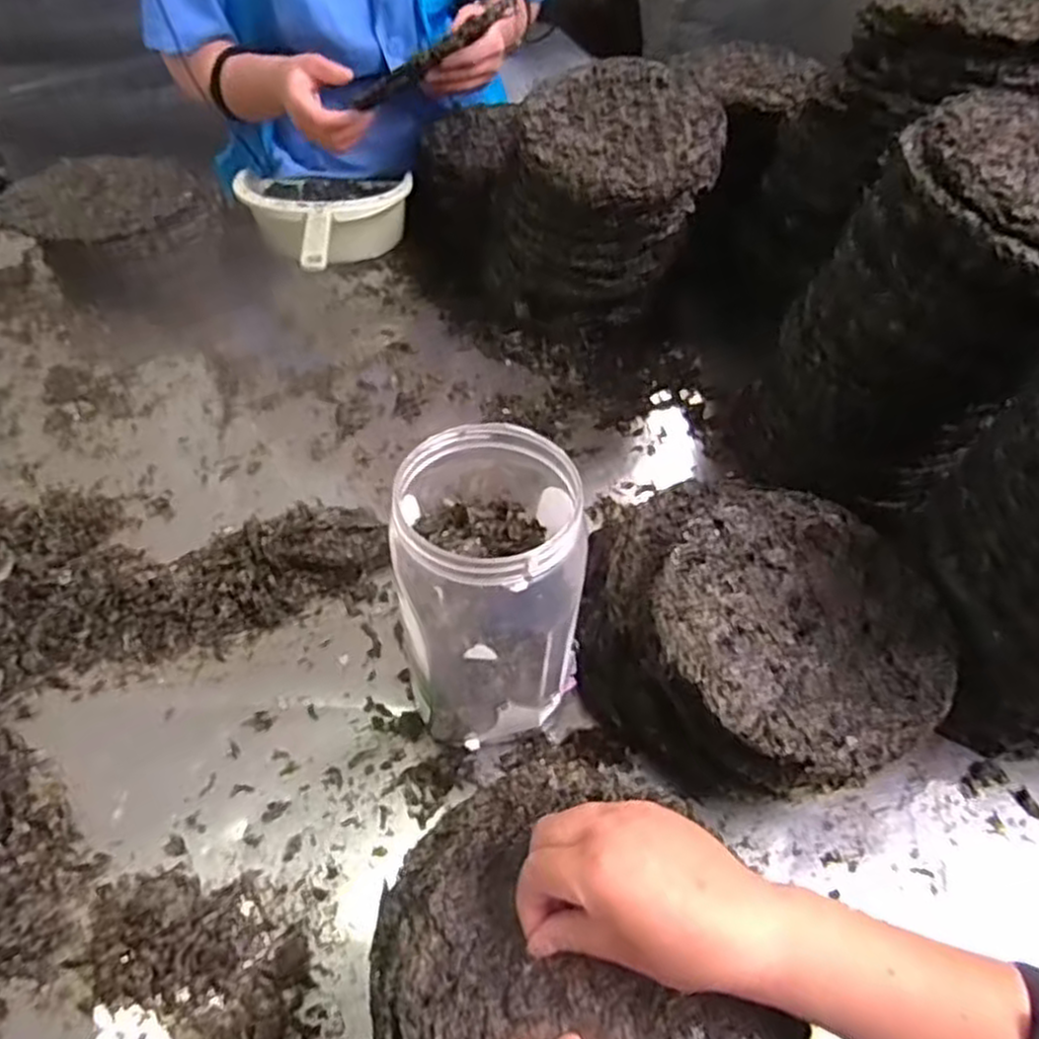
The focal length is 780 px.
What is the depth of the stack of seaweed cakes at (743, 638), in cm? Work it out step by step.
Endpoints: (576, 638), (953, 638)
Actual size ≈ 28.2 cm
Apparent size = 953 - 576 = 377 px
Distance = focal length × actual size / apparent size = 780 × 28.2 / 377 = 58.3 cm
